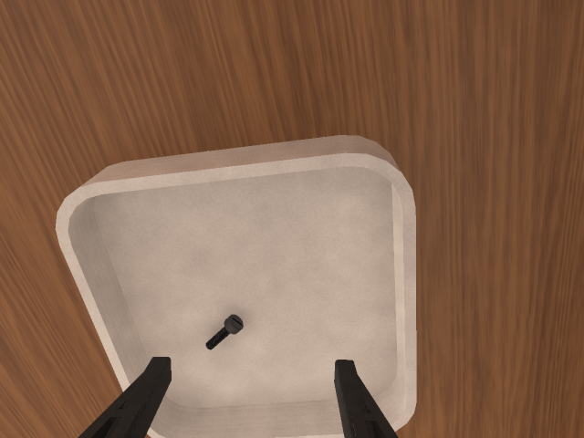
**Question:** How far does the camera sit from the bolt?
**Answer:** ~16.9 centimetres.

**Question:** Please tell me if, in the camera image, the end effector must shift up or down to be aimed at the tray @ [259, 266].
**Answer:** Up.

**Question:** How far is the tray from where the picture was taken?
**Answer:** ~16.4 centimetres.

**Question:** how far is pixel [192, 381] in front of gripper along the direction its pointing
**Answer:** ~4.5 centimetres.

**Question:** to point at the bolt how must the gripper move in left right and up down
**Answer:** 1.2 centimetres to the left; 0.2 centimetres up.

**Question:** Tell me the gap between the fingertips and pixel [265, 241].
**Answer:** ~4.7 centimetres.

**Question:** Pixel [362, 50]: how far in front of the fingers, along the direction the hand points?
**Answer:** ~1.0 centimetres.

